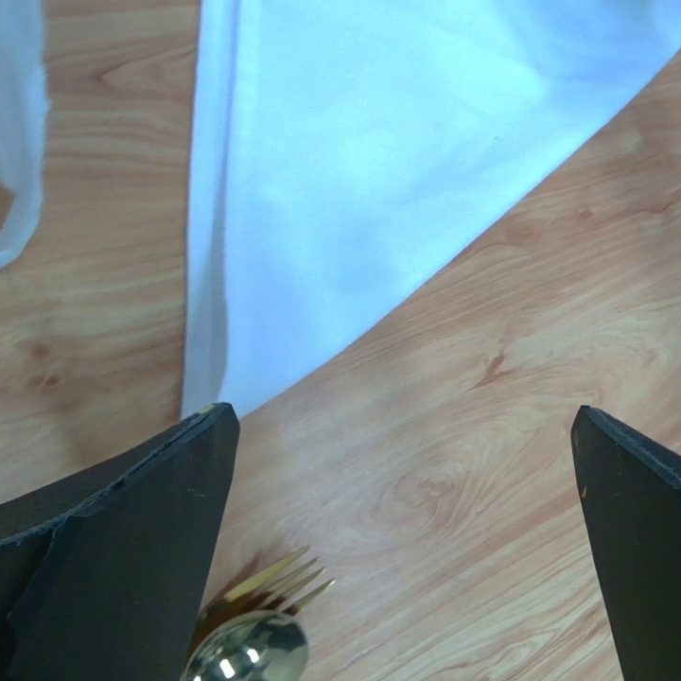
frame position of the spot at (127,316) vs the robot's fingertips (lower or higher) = higher
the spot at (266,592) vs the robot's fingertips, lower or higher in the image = lower
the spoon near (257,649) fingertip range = 127 mm
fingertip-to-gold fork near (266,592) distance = 135 mm
